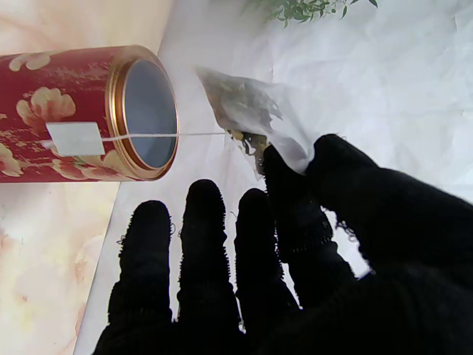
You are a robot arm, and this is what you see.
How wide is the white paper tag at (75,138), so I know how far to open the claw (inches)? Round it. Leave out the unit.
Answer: 1
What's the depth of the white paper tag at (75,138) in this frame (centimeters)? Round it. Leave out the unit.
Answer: 17
